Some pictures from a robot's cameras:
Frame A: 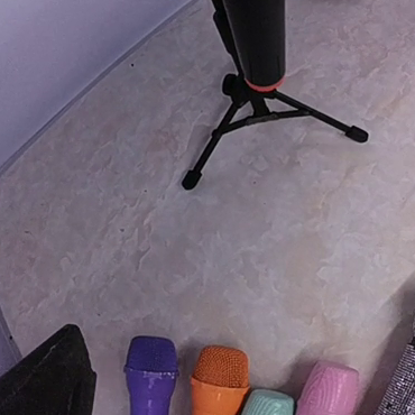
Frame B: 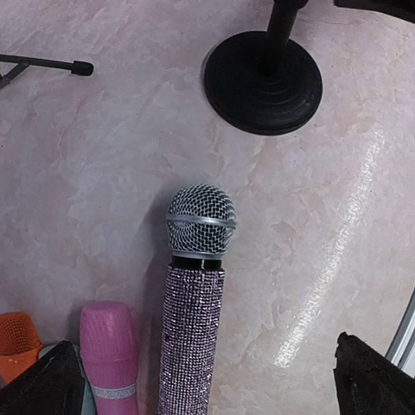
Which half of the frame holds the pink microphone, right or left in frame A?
right

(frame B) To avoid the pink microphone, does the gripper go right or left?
right

